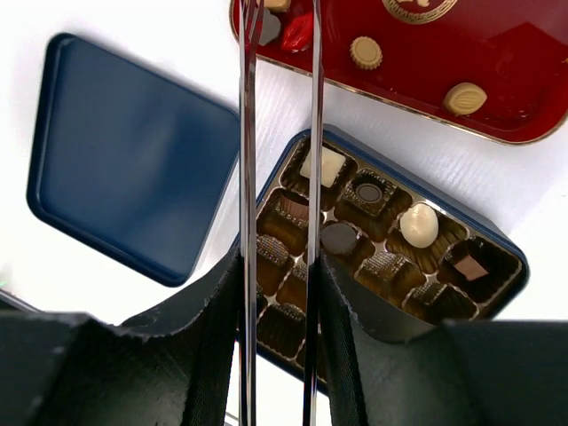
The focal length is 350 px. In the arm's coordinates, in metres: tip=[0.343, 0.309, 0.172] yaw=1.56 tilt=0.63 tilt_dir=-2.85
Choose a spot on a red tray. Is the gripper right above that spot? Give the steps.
Red tray: pixel (506, 46)
Where the gripper would land: (313, 197)
Gap right in the picture ~ 0.125 m
Gap up in the picture ~ 0.104 m
Picture right, in the arm's axes = (cos(yaw), sin(yaw)) = (cos(1.56), sin(1.56)) = (0.011, 1.000)
Picture up, in the arm's axes = (-sin(yaw), cos(yaw)) = (-1.000, 0.011)
Move = gap right * picture right + gap up * picture up = 0.125 * (0.011, 1.000) + 0.104 * (-1.000, 0.011) = (-0.103, 0.126) m
Target = tip + move = (0.343, 0.309) + (-0.103, 0.126) = (0.240, 0.435) m
Length of the move = sqrt((-0.103)**2 + 0.126**2) = 0.163 m
Lined up (within 0.02 m)? 0.163 >= 0.02, so no
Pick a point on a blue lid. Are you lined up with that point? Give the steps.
Blue lid: pixel (135, 153)
Where the gripper would land: (313, 197)
Gap right in the picture ~ -0.167 m
Gap up in the picture ~ 0.022 m
Picture right, in the arm's axes = (cos(yaw), sin(yaw)) = (cos(1.56), sin(1.56)) = (0.011, 1.000)
Picture up, in the arm's axes = (-sin(yaw), cos(yaw)) = (-1.000, 0.011)
Move = gap right * picture right + gap up * picture up = -0.167 * (0.011, 1.000) + 0.022 * (-1.000, 0.011) = (-0.024, -0.167) m
Target = tip + move = (0.343, 0.309) + (-0.024, -0.167) = (0.319, 0.142) m
Length of the move = sqrt((-0.024)**2 + (-0.167)**2) = 0.169 m
Lined up (within 0.02 m)? 0.169 >= 0.02, so no
